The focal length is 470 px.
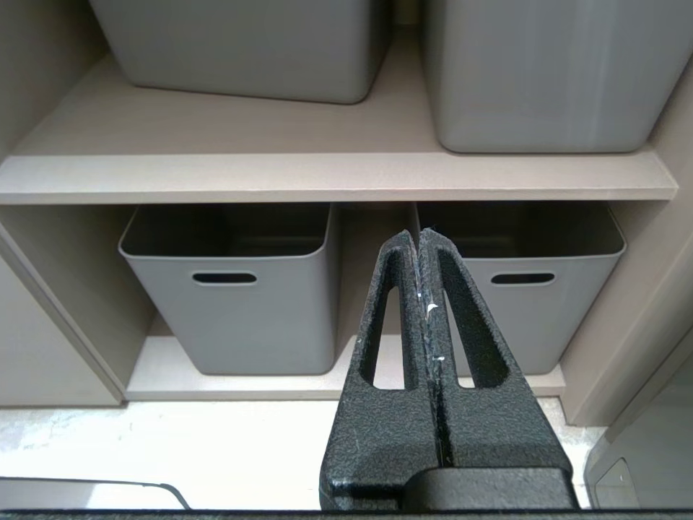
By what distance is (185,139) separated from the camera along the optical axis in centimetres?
55.4

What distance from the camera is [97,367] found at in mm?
709

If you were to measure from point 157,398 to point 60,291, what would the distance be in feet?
0.890

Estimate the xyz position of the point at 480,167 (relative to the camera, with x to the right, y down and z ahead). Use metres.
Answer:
(0.145, -0.100, 0.497)

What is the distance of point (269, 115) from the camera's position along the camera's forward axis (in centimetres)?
58.3

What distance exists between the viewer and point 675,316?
1.731 ft

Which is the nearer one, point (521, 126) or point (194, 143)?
point (521, 126)

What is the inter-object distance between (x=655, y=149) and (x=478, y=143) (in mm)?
202

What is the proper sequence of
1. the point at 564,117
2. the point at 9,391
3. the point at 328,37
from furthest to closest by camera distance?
the point at 9,391, the point at 328,37, the point at 564,117

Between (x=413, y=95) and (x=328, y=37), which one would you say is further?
(x=413, y=95)

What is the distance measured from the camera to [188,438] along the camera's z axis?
0.765 m

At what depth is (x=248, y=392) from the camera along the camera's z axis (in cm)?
78.9

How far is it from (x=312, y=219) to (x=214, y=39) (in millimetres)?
397

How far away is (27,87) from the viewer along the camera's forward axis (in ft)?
1.852

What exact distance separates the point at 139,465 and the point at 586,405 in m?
0.706

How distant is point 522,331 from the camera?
687 millimetres

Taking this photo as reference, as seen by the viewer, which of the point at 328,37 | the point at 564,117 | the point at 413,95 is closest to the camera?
the point at 564,117

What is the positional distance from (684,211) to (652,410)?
0.837ft

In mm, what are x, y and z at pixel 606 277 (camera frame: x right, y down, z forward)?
(341, 23, 590)

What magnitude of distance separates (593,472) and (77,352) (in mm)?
767

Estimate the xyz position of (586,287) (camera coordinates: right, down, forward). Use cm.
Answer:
(32.2, 3.7, 60.5)

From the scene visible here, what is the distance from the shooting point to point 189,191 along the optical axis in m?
0.491

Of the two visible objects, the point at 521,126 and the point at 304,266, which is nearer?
the point at 521,126
